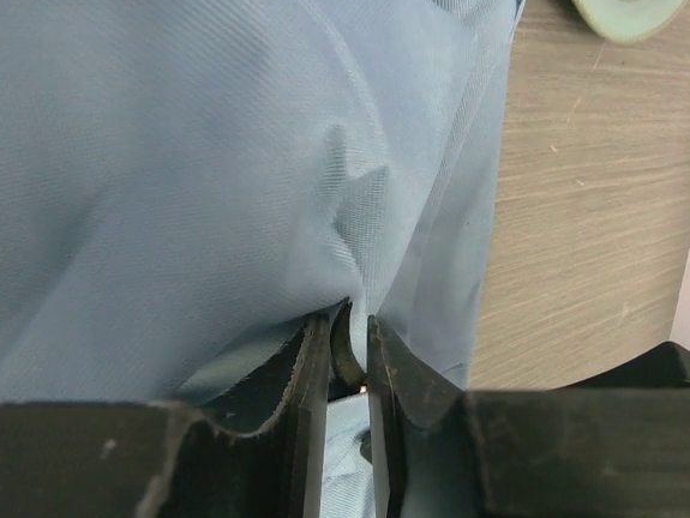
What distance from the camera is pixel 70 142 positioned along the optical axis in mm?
110

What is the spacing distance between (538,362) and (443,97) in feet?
1.016

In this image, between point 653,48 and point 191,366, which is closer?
point 191,366

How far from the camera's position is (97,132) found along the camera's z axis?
11.1cm

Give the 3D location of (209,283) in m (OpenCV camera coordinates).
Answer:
(-0.034, 0.006, 0.120)

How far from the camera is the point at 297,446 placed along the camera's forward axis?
0.219ft

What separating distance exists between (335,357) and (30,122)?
0.330ft

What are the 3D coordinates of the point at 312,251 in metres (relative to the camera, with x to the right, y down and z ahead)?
(-0.009, -0.002, 0.129)

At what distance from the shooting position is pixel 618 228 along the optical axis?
0.417 metres

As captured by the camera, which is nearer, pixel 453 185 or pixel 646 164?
pixel 453 185

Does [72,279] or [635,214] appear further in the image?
[635,214]

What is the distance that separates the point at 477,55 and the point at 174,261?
0.413 ft

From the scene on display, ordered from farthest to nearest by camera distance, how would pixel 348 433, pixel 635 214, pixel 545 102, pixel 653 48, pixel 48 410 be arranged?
1. pixel 635 214
2. pixel 653 48
3. pixel 545 102
4. pixel 348 433
5. pixel 48 410

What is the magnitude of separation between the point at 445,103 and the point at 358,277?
66 millimetres

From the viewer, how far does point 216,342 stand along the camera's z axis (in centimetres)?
12.8

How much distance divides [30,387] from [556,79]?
339 mm

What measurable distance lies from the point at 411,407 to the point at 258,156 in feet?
0.232

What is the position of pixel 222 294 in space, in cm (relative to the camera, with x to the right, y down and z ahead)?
(-3.1, 0.9, 12.2)

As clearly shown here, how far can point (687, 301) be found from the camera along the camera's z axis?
1.787 ft

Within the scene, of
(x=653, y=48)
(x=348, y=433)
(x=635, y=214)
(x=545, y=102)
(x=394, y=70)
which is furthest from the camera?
(x=635, y=214)

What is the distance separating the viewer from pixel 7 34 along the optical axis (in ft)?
0.337

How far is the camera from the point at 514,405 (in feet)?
0.111

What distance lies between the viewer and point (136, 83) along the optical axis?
10.9cm
